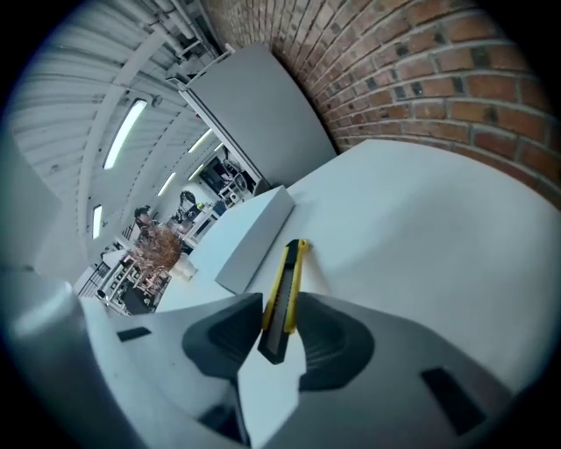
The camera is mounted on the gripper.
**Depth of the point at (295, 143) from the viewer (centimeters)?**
About 72.9 cm.

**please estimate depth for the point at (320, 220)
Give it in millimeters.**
234 mm, roughly.

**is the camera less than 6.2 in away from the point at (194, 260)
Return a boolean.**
false

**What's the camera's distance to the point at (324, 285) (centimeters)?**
14.7 cm, roughly.

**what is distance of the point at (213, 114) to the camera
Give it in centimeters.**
57.6 cm from the camera.

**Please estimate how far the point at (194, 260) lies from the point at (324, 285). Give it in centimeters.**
Roughly 34.4 cm.

